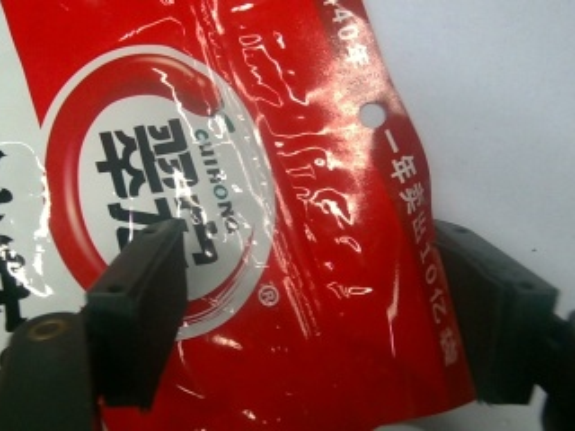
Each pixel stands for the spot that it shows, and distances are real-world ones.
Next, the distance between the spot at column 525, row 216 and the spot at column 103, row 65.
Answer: about 13.0 centimetres
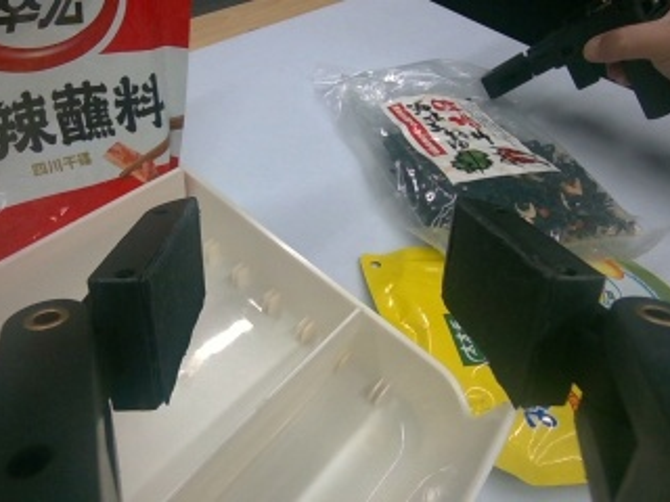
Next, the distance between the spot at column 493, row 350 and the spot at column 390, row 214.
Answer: about 24.7 centimetres
